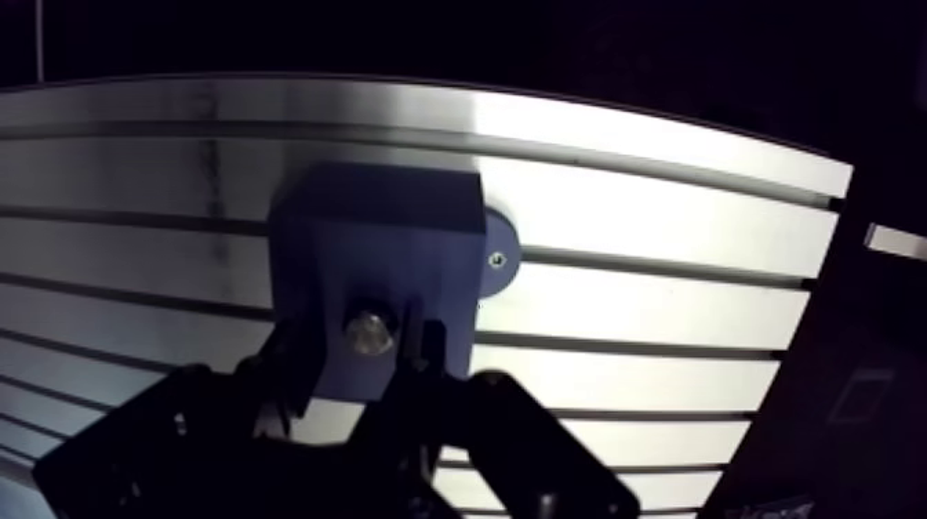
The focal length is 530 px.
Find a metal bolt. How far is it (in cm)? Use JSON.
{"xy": [369, 334], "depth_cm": 17.7}
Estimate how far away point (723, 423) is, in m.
0.306
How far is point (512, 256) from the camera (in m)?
0.241
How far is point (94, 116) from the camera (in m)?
0.217
